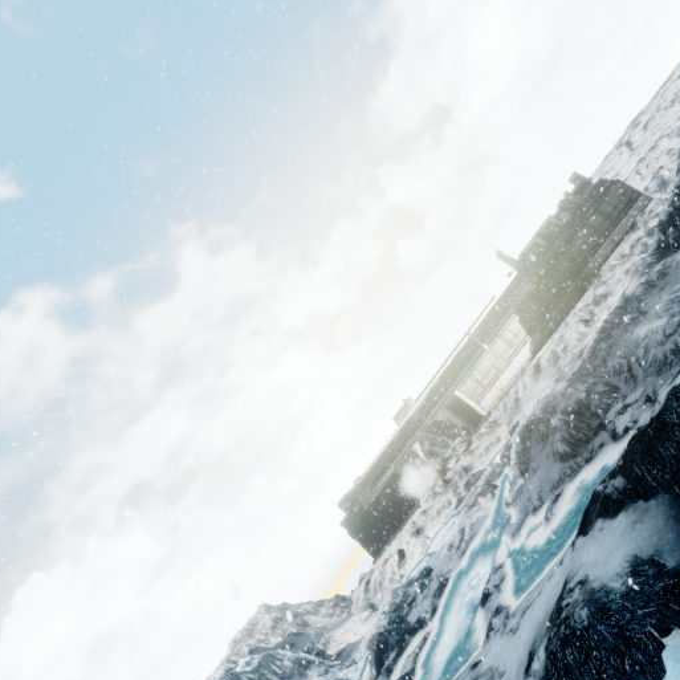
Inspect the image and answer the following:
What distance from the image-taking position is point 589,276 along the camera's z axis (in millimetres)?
28264

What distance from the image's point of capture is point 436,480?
103ft

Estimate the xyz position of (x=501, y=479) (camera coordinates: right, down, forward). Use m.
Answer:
(7.82, 6.59, 20.49)

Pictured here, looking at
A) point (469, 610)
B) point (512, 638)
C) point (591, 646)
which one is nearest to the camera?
point (591, 646)

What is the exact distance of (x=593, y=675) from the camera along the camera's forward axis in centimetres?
647

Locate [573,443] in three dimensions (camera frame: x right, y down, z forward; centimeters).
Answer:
(740, 322, 1337)

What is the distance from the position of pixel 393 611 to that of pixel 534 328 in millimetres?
20073

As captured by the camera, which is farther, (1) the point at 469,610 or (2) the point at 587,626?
(1) the point at 469,610

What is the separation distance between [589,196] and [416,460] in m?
22.8

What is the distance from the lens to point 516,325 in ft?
98.0

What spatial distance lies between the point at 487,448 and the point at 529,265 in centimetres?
1451

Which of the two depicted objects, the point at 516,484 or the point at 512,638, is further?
the point at 516,484

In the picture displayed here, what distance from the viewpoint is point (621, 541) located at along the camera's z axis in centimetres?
783

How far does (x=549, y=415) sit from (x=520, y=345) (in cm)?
1575

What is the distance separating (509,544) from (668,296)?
32.0ft

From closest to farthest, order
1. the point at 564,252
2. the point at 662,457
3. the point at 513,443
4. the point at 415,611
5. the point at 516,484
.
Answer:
the point at 662,457 < the point at 516,484 < the point at 415,611 < the point at 513,443 < the point at 564,252

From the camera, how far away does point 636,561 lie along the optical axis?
7.14m

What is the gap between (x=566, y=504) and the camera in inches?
489

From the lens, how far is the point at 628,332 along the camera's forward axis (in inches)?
548

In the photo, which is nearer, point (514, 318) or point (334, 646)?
point (334, 646)

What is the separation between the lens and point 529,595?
10346 millimetres

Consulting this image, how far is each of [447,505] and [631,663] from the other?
2110 cm

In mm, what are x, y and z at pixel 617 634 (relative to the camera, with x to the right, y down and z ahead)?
(4147, 4353, 6469)
